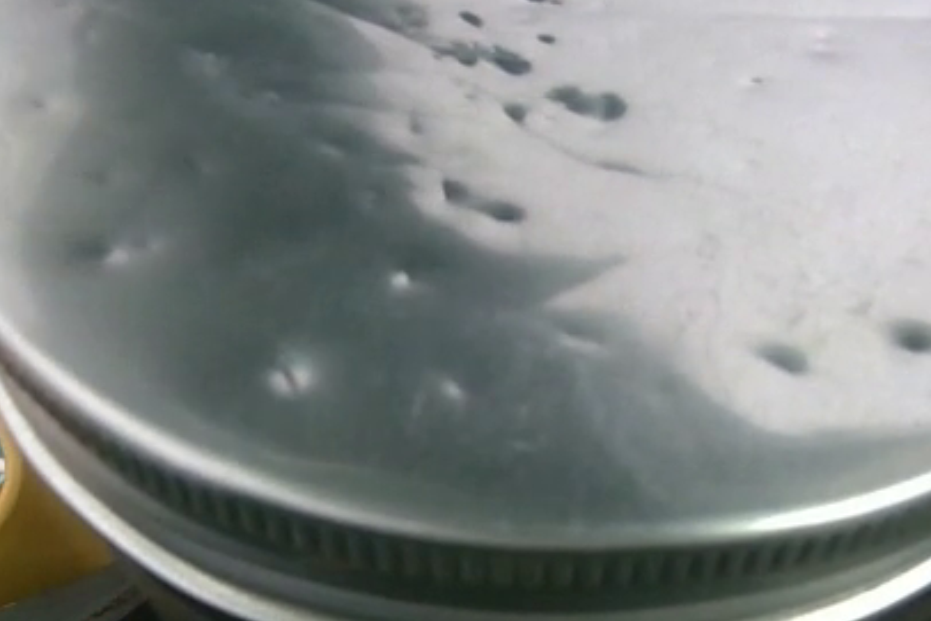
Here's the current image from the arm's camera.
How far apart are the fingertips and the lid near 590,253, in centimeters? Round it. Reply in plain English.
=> The Euclidean distance from the gripper fingertips to the lid near 590,253 is 10 cm.
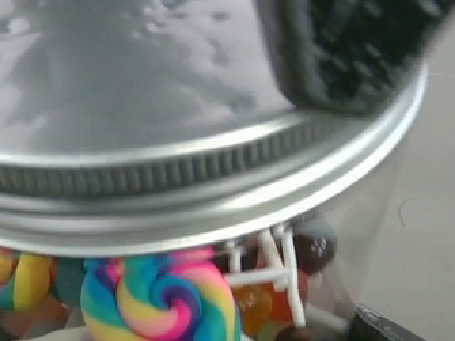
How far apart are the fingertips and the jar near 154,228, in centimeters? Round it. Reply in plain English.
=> The Euclidean distance from the gripper fingertips to the jar near 154,228 is 10 cm.
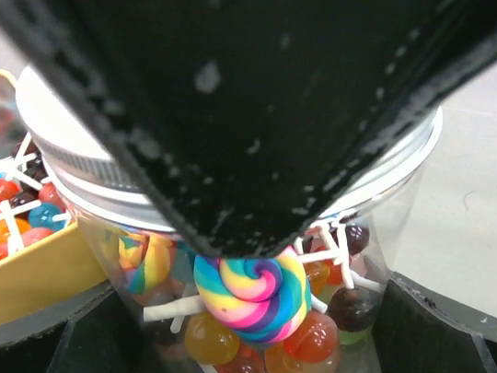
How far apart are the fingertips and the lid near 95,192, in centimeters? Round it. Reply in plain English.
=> The Euclidean distance from the gripper fingertips to the lid near 95,192 is 9 cm.
